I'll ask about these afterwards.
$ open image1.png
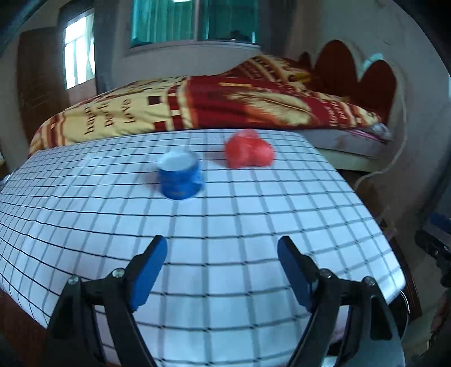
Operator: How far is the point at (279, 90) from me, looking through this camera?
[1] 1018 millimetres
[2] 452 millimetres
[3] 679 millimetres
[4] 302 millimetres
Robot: [3]
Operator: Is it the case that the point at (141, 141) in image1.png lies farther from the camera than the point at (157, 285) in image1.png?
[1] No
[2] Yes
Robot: [2]
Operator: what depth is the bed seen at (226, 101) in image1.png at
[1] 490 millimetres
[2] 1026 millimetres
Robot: [1]
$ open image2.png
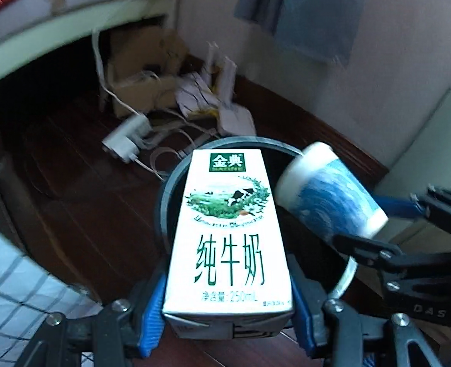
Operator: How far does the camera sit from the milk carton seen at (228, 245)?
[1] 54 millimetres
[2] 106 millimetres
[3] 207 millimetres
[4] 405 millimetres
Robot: [2]
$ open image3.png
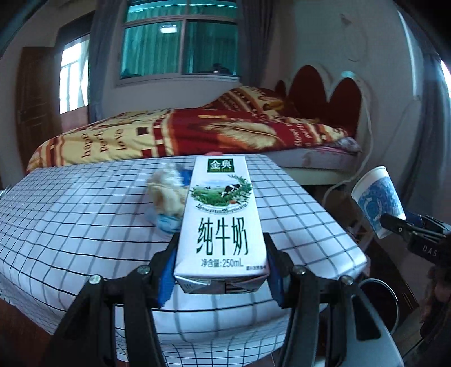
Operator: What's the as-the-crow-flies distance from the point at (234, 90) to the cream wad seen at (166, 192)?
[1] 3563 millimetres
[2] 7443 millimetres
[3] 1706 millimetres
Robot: [3]
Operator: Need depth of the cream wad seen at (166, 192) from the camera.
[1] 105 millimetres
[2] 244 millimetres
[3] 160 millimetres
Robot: [2]
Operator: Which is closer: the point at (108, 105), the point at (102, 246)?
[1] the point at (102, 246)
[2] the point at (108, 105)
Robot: [1]
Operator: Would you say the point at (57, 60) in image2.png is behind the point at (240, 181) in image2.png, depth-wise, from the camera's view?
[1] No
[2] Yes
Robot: [2]
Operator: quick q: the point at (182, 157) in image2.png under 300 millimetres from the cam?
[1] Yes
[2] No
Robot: [2]
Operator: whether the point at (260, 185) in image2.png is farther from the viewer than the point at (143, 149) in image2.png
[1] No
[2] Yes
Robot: [1]
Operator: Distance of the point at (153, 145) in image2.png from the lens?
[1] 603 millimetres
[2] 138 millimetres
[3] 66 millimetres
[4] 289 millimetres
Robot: [1]
